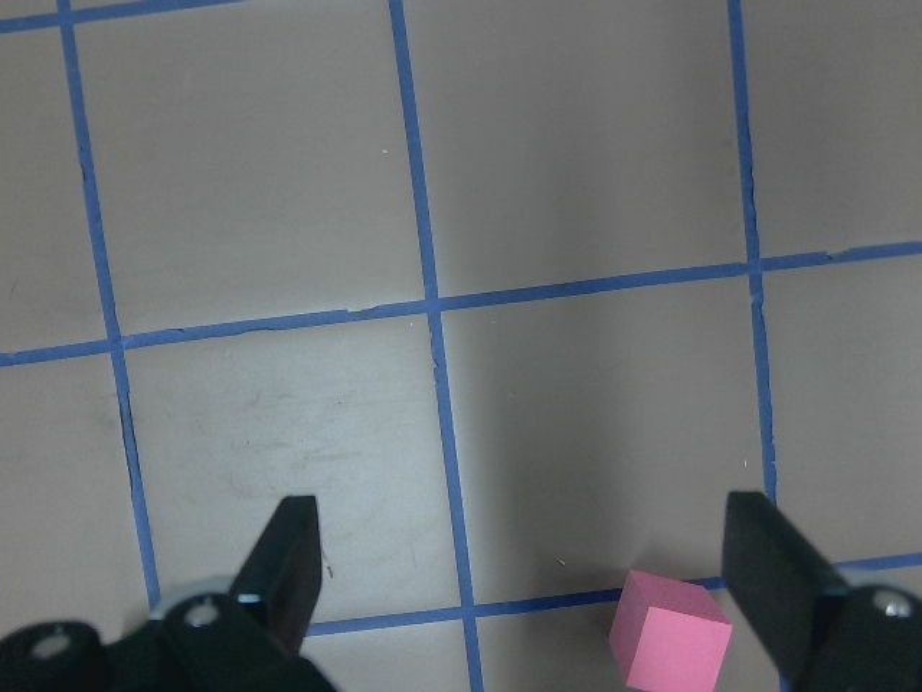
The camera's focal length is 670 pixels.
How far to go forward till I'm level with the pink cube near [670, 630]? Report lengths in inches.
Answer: About 10.2 inches.
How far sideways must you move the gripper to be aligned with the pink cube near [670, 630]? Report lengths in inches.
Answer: 4.6 inches right.
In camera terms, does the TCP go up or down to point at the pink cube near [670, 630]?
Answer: Down.
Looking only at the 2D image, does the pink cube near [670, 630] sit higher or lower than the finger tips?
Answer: Lower.
